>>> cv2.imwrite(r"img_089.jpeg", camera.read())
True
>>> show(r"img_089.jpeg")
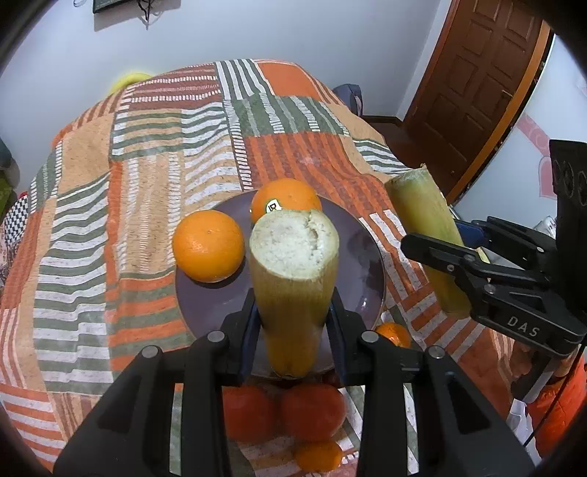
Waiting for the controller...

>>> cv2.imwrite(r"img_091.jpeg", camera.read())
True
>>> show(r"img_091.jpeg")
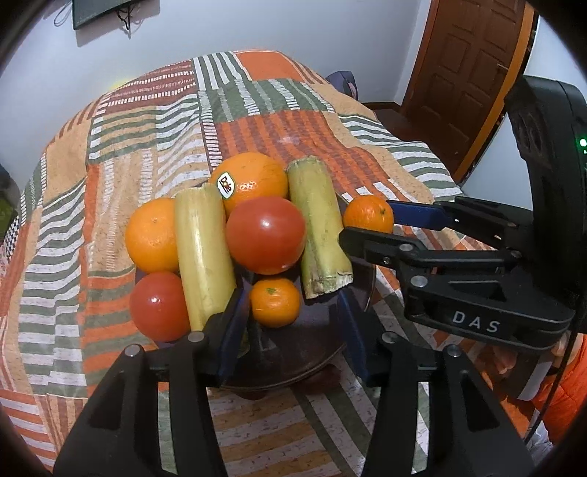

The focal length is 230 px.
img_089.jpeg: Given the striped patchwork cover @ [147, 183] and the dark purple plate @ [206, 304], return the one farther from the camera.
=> the striped patchwork cover
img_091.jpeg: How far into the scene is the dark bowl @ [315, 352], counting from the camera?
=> 128 mm
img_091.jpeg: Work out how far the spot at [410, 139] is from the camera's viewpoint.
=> 1487 mm
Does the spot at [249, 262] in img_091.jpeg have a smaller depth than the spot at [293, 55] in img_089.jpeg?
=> yes
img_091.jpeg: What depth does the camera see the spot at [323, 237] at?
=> 144 mm
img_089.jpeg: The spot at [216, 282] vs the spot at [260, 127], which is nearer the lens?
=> the spot at [216, 282]
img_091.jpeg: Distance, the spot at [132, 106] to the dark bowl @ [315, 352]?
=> 432 mm
